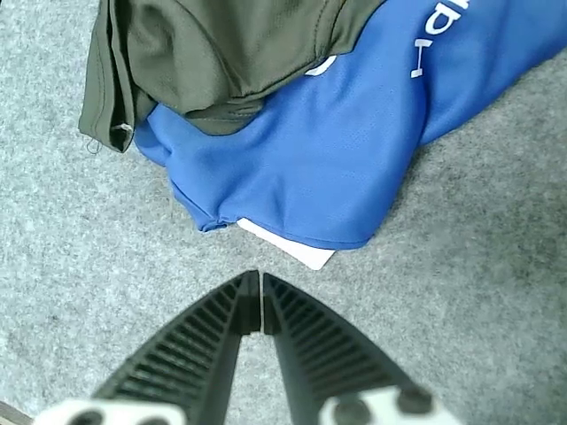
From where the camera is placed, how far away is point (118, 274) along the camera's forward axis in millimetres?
296

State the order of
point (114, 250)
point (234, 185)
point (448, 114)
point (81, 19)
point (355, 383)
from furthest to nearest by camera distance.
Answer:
point (81, 19), point (114, 250), point (234, 185), point (448, 114), point (355, 383)

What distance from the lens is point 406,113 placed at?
19.9 cm

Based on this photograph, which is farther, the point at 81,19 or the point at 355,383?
the point at 81,19

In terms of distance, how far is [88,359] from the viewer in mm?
295

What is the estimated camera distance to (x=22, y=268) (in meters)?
0.323

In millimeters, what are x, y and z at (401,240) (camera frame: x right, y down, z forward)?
(72, 16, 241)

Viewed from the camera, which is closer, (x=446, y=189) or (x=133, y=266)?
(x=446, y=189)

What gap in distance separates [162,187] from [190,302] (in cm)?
8.6

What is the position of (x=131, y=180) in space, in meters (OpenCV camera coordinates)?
(-0.114, -0.025, 0.303)

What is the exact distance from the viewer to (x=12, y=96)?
1.150 feet

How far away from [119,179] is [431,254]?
0.751ft

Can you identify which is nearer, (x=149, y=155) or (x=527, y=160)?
(x=527, y=160)

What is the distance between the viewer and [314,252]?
0.248 m

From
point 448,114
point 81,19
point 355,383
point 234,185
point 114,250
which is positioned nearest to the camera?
point 355,383

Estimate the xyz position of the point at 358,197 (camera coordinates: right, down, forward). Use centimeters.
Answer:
(4.1, -0.8, 21.6)

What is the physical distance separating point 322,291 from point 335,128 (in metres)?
0.102

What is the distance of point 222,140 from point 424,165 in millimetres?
121

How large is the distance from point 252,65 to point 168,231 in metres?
0.142

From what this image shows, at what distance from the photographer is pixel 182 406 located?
0.077 meters

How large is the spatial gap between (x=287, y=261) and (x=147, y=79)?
136mm

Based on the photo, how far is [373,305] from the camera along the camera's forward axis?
0.790 feet

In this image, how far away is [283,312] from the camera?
4.40 inches
